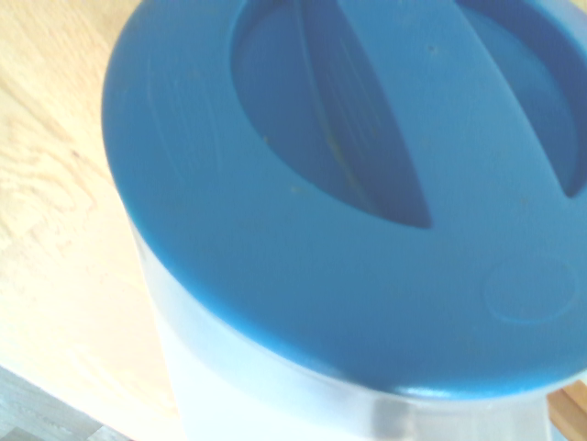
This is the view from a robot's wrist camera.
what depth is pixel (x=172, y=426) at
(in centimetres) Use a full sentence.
Along the camera's viewing axis, pixel (x=172, y=426) is 47.7 centimetres out.

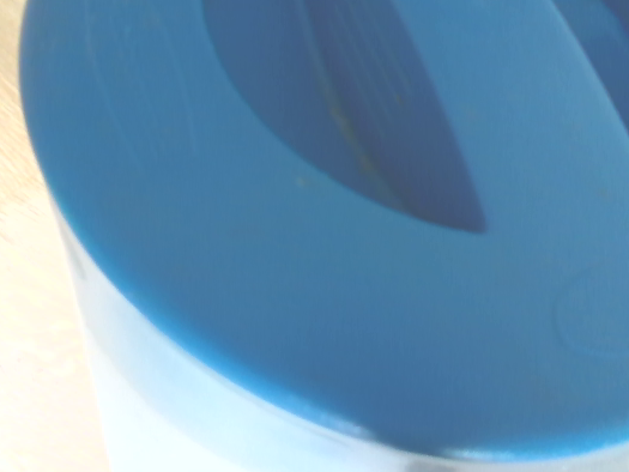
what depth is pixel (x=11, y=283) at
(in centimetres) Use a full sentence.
Along the camera's viewing axis, pixel (x=11, y=283) is 36.9 centimetres out.

